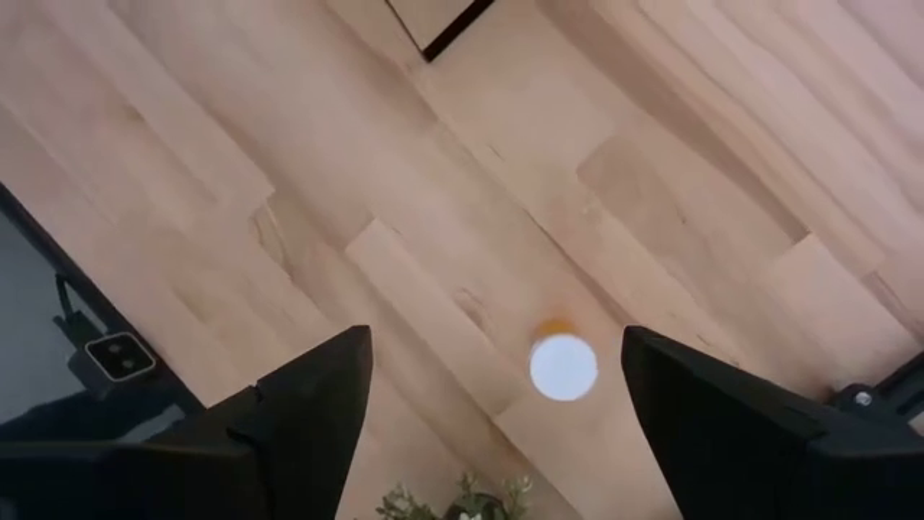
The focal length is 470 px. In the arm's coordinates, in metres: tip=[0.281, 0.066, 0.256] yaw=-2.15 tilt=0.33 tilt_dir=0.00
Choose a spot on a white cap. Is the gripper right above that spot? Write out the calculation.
White cap: at (563, 363)
Spot straight below the gripper: (536, 258)
Offset right in the picture ≈ 0.021 m
Offset up in the picture ≈ -0.065 m
Picture right, in the arm's axes = (cos(yaw), sin(yaw)) = (cos(-2.15), sin(-2.15)) = (-0.547, -0.837)
Picture up, in the arm's axes = (-sin(yaw), cos(yaw)) = (0.837, -0.547)
Move = offset right × picture right + offset up × picture up = 0.021 × (-0.547, -0.837) + (-0.065) × (0.837, -0.547) = (-0.066, 0.018) m
Goal = tip + move = (0.281, 0.066) + (-0.066, 0.018) = (0.215, 0.084) m
Distance to move = √((-0.066)² + 0.018²) = 0.068 m
Lined up (within 0.02 m)? 0.068 ≥ 0.02, so no
